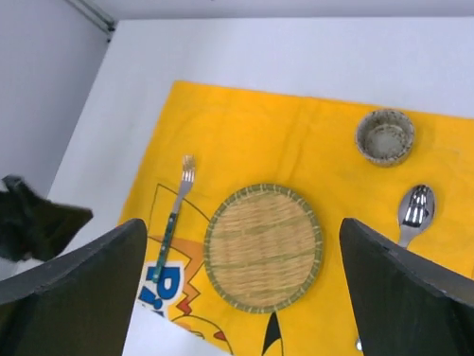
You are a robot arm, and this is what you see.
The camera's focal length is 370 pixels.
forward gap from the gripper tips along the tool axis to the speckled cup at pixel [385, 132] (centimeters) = 28.1
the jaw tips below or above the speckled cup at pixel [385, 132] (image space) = below
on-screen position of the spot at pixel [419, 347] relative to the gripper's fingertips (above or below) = below
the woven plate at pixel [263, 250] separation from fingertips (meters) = 0.385
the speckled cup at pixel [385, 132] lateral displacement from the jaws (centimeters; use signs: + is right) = 18.4
